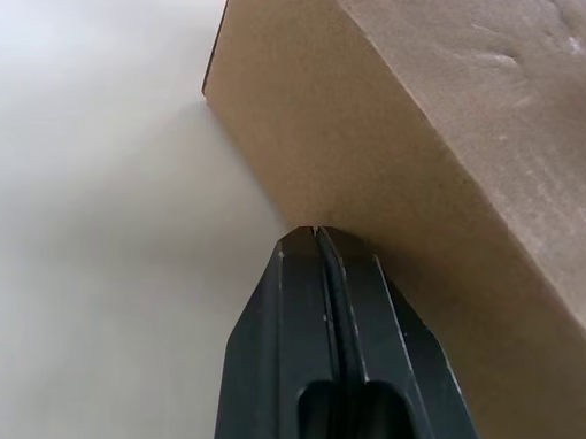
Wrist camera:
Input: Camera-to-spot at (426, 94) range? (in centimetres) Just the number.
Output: 6.9
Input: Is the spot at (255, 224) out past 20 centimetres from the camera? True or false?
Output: false
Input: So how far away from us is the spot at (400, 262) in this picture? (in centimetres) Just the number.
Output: 8.3
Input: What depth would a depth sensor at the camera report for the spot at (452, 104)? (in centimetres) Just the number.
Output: 7.1
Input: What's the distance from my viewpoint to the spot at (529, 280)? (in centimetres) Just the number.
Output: 6.6
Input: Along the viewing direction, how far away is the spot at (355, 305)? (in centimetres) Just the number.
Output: 6.4
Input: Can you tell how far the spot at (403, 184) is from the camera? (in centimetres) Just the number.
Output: 7.6
